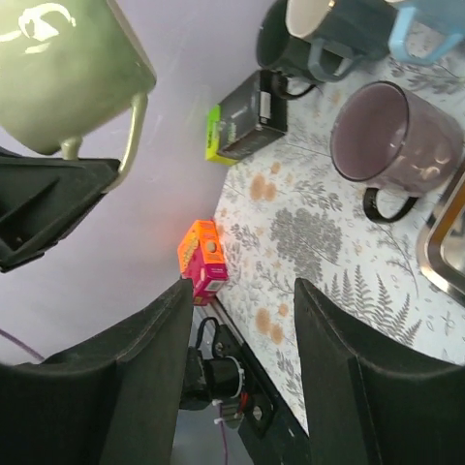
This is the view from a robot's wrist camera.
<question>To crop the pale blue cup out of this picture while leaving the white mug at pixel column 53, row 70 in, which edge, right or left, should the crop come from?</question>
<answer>Right.</answer>
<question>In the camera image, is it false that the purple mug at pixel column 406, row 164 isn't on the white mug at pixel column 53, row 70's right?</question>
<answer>Yes.</answer>
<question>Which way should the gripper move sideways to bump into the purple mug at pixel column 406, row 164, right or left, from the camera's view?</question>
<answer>Right.</answer>
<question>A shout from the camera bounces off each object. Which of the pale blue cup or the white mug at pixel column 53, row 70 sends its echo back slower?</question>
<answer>The pale blue cup.</answer>
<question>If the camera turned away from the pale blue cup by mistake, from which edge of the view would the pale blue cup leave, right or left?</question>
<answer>Right.</answer>
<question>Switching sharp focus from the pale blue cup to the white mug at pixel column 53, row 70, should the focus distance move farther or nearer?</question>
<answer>Nearer.</answer>
